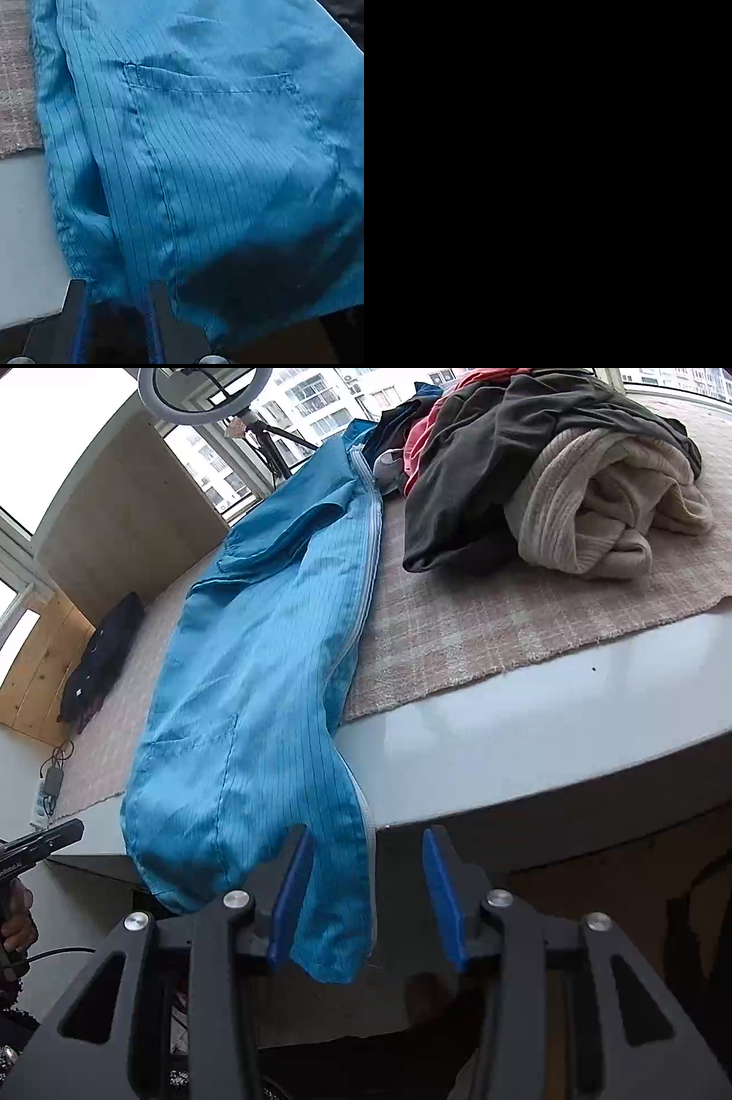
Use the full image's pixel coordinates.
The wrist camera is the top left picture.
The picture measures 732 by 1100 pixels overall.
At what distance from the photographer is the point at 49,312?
146mm

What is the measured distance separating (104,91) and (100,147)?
0.031 meters

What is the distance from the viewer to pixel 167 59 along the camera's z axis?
21.3cm

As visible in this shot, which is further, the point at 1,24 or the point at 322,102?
the point at 322,102

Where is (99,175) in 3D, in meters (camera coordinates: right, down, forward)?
(-0.036, -0.003, 0.167)

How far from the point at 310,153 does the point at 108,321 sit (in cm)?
15.4

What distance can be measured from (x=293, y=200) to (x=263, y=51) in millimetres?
117

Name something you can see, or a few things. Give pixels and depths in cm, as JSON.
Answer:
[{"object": "blue striped garment", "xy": [190, 47], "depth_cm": 23.4}]

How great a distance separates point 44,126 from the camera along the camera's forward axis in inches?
6.82

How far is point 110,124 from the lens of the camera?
0.561 feet

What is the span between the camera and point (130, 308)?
16.4 cm

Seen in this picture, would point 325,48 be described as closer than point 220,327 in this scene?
No

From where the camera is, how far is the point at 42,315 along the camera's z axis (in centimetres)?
14.4

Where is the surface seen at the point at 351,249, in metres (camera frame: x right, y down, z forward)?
(0.123, 0.047, 0.256)

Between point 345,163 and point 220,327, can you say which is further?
point 345,163

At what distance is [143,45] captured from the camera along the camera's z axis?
21.1 cm

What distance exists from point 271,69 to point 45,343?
228mm

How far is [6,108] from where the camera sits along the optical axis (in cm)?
17.6
